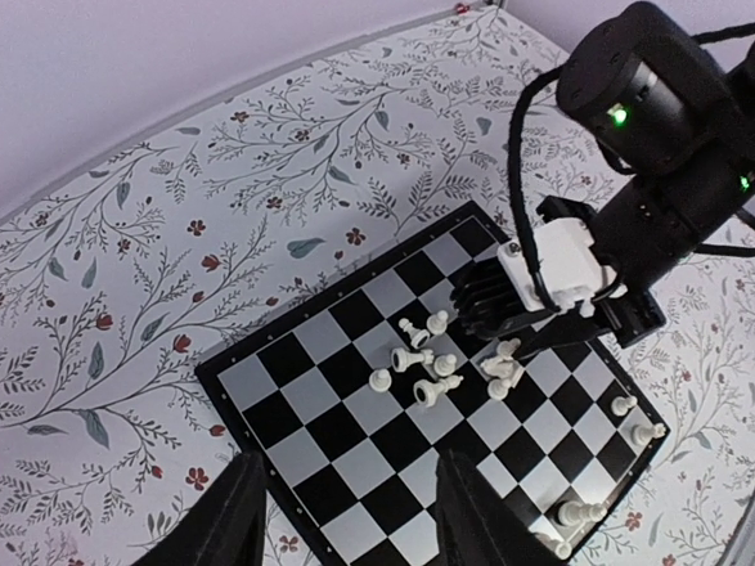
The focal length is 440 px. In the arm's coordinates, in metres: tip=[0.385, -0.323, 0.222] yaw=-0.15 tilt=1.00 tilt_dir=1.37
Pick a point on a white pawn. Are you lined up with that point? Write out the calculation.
White pawn: pixel (624, 404)
Spot straight below the gripper: (327, 485)
Gap right in the image ≈ 0.238 m
Gap up in the image ≈ 0.044 m
Image right, in the arm's axes = (cos(yaw), sin(yaw)) = (cos(-0.15), sin(-0.15)) = (0.989, -0.149)
Image up, in the arm's axes = (-sin(yaw), cos(yaw)) = (0.149, 0.989)
Move = gap right · image right + gap up · image up = 0.238 · (0.989, -0.149) + 0.044 · (0.149, 0.989) = (0.242, 0.008) m
Goal = tip + move = (0.385, -0.323) + (0.242, 0.008) = (0.627, -0.315) m
Distance to move = √(0.242² + 0.008²) = 0.242 m
Lined up (within 0.02 m)? 0.242 ≥ 0.02, so no
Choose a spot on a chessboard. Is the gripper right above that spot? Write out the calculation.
Chessboard: pixel (351, 453)
Spot straight below the gripper: (327, 485)
Gap right in the image ≈ 0.017 m
Gap up in the image ≈ 0.023 m
Image right, in the arm's axes = (cos(yaw), sin(yaw)) = (cos(-0.15), sin(-0.15)) = (0.989, -0.149)
Image up, in the arm's axes = (-sin(yaw), cos(yaw)) = (0.149, 0.989)
Move = gap right · image right + gap up · image up = 0.017 · (0.989, -0.149) + 0.023 · (0.149, 0.989) = (0.020, 0.020) m
Goal = tip + move = (0.385, -0.323) + (0.020, 0.020) = (0.405, -0.303) m
Distance to move = √(0.020² + 0.020²) = 0.028 m
Lined up (within 0.02 m)? 0.028 ≥ 0.02, so no
